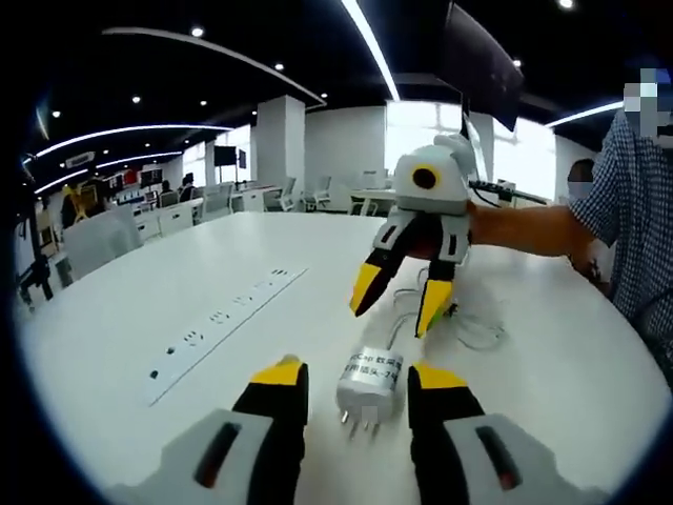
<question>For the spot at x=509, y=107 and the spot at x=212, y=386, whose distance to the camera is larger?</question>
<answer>the spot at x=509, y=107</answer>
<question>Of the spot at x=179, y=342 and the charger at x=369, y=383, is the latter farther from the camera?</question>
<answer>no</answer>
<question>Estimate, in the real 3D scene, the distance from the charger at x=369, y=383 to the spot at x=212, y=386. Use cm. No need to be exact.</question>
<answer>13 centimeters</answer>
